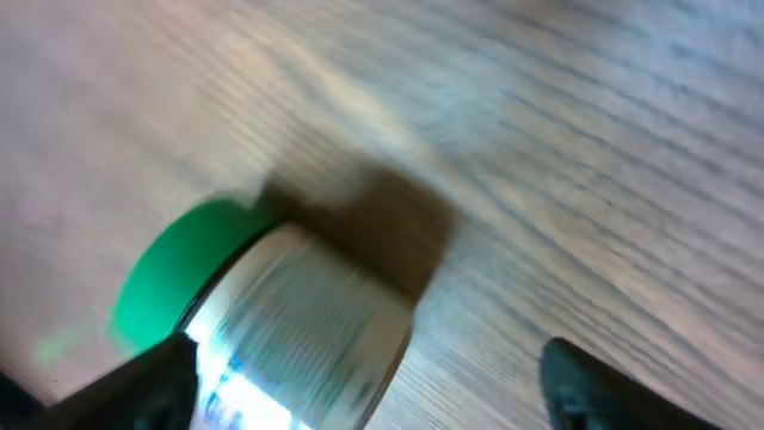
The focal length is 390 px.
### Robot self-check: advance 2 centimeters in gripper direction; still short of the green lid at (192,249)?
Yes

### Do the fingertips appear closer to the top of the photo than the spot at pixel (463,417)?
Yes

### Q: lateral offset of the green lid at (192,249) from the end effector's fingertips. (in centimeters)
5.9 left

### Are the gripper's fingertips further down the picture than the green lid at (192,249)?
Yes

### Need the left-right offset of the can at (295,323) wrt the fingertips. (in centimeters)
2.4 left

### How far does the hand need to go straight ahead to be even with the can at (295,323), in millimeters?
18

